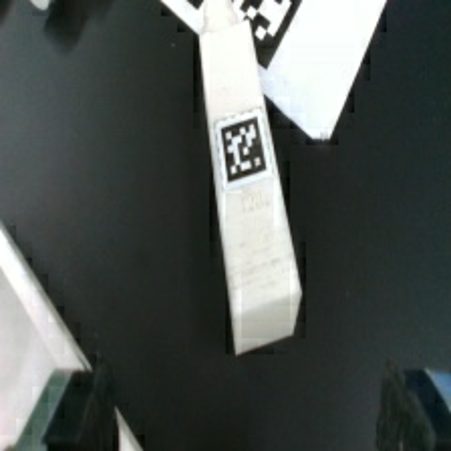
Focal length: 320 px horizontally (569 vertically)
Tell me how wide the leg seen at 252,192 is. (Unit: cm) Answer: 3.0 cm
